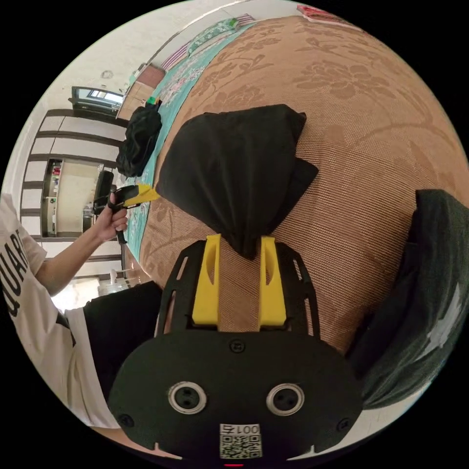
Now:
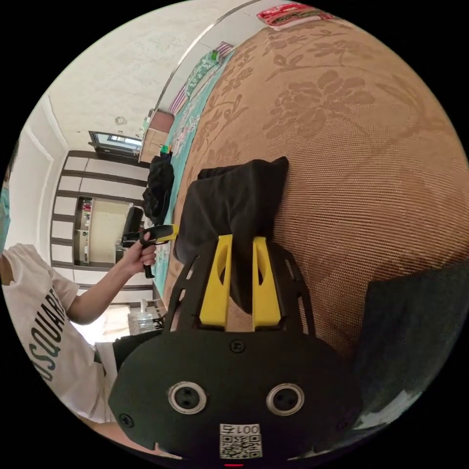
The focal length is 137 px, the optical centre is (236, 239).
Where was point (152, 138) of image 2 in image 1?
[136, 92]
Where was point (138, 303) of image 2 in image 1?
[108, 275]
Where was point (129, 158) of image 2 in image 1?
[106, 115]
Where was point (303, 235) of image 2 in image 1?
[338, 166]
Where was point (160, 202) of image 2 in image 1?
[142, 149]
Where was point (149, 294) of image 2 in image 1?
[118, 264]
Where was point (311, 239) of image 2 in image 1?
[346, 171]
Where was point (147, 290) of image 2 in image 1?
[116, 261]
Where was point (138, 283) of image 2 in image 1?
[108, 253]
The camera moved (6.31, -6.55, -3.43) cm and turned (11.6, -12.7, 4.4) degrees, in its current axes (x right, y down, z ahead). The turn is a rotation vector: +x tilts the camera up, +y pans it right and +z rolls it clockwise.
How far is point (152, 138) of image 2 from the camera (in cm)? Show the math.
Same point in image 1: (136, 92)
Lens distortion: too large to triangulate
Depth ~ 134.4 cm
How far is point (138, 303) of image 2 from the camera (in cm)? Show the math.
Same point in image 1: (108, 275)
Lens distortion: too large to triangulate
Depth ~ 280.8 cm
